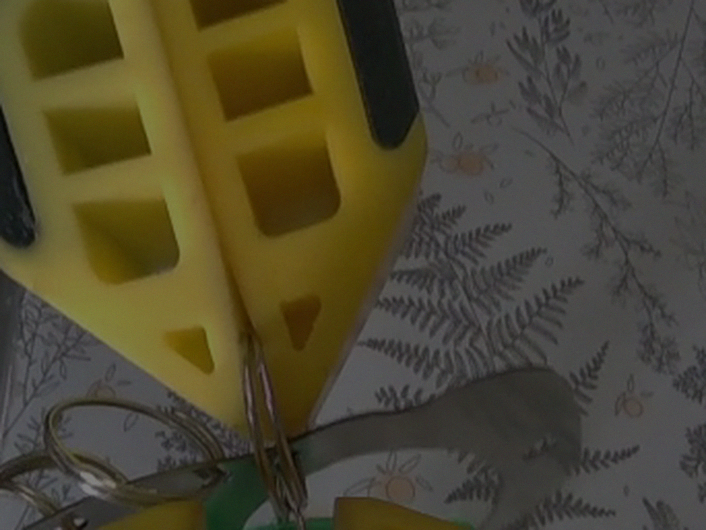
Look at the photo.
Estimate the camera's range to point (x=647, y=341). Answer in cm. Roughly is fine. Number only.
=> 34
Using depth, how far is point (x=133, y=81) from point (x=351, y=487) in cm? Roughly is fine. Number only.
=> 23
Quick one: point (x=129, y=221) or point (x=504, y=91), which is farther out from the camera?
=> point (x=504, y=91)
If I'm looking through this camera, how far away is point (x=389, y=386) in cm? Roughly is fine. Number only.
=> 32
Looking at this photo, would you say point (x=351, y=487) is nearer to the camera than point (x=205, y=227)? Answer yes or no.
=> No
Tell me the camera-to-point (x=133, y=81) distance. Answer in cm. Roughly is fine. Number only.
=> 9
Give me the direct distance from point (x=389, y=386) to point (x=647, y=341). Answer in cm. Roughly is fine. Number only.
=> 11
